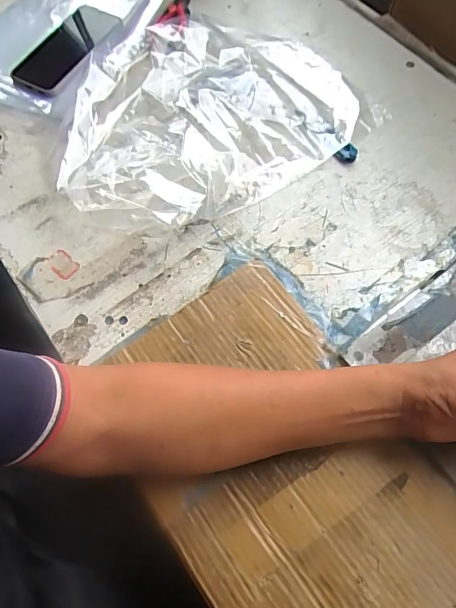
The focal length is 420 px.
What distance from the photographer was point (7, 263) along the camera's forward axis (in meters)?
0.466

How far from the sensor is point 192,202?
43.4 cm

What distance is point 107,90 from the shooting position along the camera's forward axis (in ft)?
1.665

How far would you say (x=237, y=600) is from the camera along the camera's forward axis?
0.321 m

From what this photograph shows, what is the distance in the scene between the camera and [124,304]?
43.5 cm

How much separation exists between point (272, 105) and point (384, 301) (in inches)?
11.15

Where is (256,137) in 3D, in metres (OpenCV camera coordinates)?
(0.035, -0.200, 0.506)

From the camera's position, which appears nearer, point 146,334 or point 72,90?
point 146,334

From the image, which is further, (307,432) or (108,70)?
(108,70)

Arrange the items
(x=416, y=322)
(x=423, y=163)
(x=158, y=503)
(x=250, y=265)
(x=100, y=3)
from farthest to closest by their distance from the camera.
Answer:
(x=100, y=3)
(x=423, y=163)
(x=250, y=265)
(x=416, y=322)
(x=158, y=503)

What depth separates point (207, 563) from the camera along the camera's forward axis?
1.090ft

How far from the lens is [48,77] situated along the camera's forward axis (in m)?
0.565

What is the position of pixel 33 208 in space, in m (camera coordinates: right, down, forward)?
(-0.227, -0.110, 0.491)

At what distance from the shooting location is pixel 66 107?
21.08 inches

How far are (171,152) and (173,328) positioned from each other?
0.198 m

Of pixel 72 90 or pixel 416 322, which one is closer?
pixel 416 322

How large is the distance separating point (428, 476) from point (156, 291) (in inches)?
12.03

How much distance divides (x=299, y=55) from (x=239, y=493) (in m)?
0.550

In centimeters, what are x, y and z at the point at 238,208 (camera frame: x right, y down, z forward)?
(1.2, -10.7, 47.2)

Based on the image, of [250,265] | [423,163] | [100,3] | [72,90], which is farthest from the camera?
[100,3]

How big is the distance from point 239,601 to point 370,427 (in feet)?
0.558

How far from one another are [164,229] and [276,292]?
0.142 meters

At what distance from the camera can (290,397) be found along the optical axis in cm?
32.0
